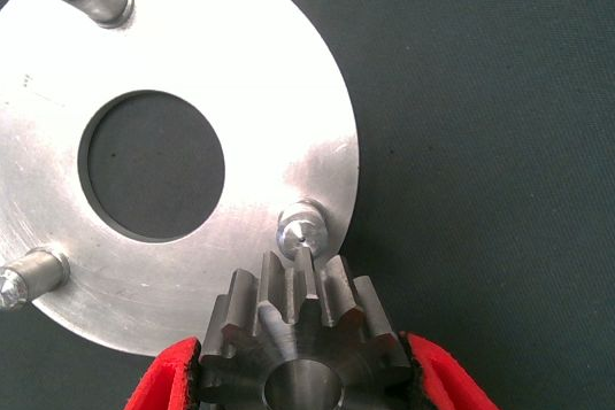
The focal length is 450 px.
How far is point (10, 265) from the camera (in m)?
0.133
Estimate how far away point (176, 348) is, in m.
0.089
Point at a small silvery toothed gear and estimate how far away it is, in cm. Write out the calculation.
Position in the image: (304, 354)
Edge pixels: (206, 333), (394, 384)
Size in the image = sqrt((394 - 206)**2 + (384 - 333)**2) = 195 px
Physical size ~ 3.7 cm
Distance from the camera = focal length * physical size / size in the image = 450 * 3.7 / 195 = 8.5 cm
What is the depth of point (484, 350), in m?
0.155
